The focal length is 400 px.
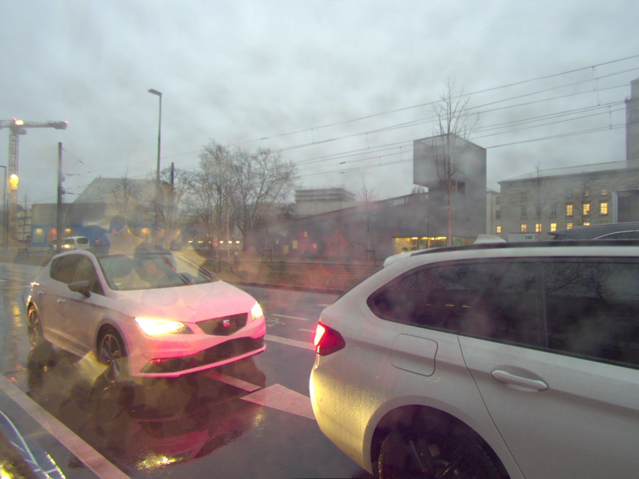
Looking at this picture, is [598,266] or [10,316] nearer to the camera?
[598,266]

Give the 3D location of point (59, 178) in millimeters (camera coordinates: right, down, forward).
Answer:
(-21855, -5000, 34498)

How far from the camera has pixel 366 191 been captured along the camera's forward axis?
26.0m

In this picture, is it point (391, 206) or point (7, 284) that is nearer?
point (7, 284)

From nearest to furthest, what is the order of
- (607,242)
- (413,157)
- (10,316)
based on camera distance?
(607,242)
(10,316)
(413,157)

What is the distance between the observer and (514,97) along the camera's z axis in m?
1.76

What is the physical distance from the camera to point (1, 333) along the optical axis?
6.86 m

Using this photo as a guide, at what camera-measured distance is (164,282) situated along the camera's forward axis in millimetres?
6175

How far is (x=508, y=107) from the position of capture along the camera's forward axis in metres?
1.84

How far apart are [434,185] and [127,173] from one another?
109 feet

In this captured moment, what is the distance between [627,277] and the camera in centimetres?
161

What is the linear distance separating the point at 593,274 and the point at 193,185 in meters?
80.7

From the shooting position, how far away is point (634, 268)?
1618mm

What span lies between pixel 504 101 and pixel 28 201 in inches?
1768

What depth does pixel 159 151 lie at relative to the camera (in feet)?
65.1

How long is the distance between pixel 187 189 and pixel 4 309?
6966 centimetres

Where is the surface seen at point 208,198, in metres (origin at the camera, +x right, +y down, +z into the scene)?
(-18.45, -6.65, 67.33)

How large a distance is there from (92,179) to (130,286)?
34957mm

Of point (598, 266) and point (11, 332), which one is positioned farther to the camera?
point (11, 332)

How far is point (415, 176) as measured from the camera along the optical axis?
44724 millimetres

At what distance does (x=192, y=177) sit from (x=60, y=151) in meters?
29.0

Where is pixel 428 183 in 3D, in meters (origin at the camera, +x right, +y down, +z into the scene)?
(12.22, -6.05, 44.01)

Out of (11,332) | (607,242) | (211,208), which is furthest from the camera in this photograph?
(211,208)
